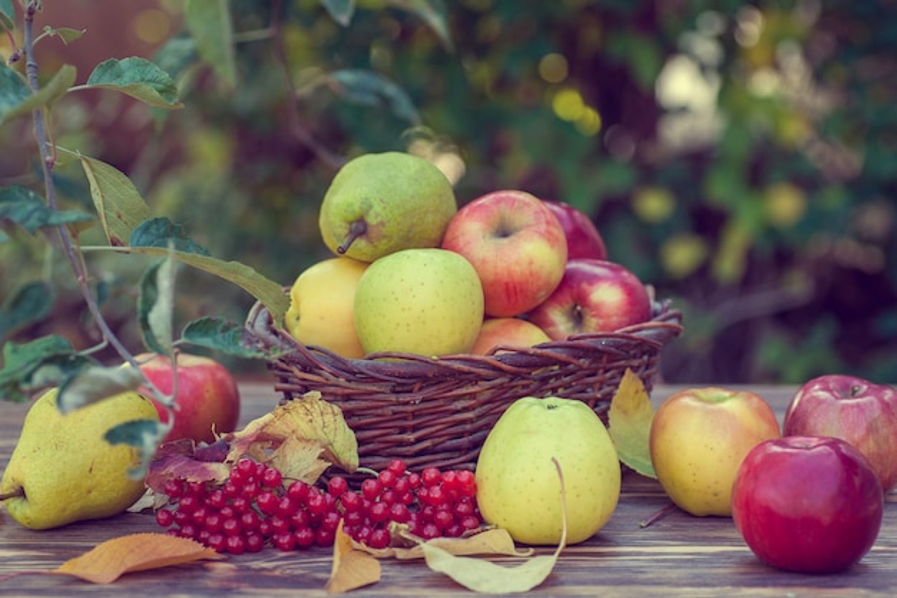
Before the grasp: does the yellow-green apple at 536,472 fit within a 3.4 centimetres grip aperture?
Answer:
No
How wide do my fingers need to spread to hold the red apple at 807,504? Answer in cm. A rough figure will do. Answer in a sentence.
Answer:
From the image, the width of the red apple at 807,504 is estimated at 8 centimetres.
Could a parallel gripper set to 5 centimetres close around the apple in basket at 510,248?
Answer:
No
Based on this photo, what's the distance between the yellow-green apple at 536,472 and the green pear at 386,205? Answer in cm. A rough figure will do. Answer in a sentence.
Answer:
The distance of the yellow-green apple at 536,472 from the green pear at 386,205 is about 22 centimetres.
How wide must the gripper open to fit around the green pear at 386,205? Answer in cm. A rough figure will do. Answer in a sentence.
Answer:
A gripper closing on the green pear at 386,205 needs an opening of about 6 centimetres.
